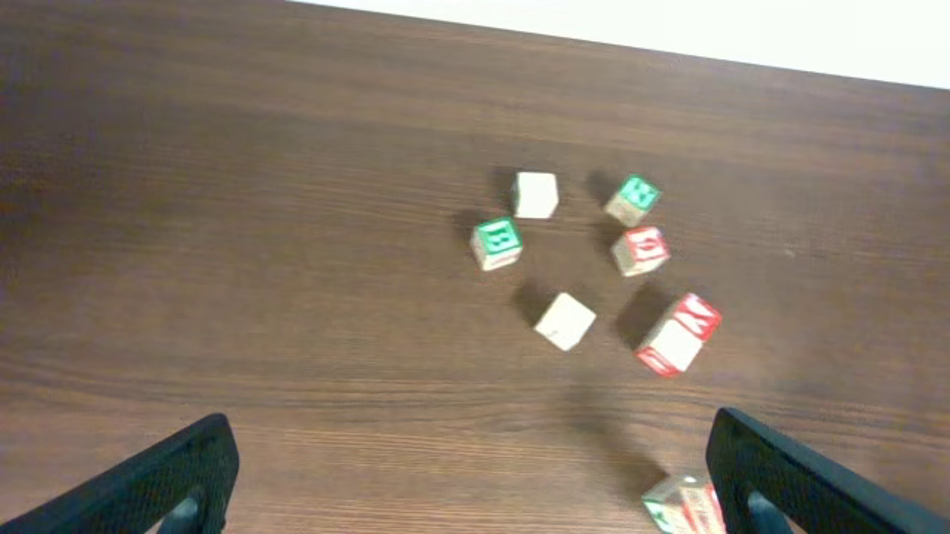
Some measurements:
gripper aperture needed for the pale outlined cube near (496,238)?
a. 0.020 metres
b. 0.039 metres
b.

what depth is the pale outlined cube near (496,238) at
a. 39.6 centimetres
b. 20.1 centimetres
a.

